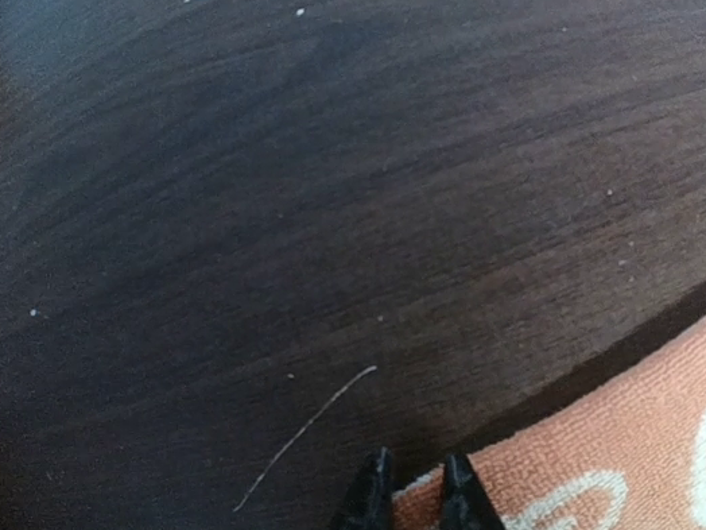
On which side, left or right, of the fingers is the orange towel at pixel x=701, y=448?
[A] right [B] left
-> A
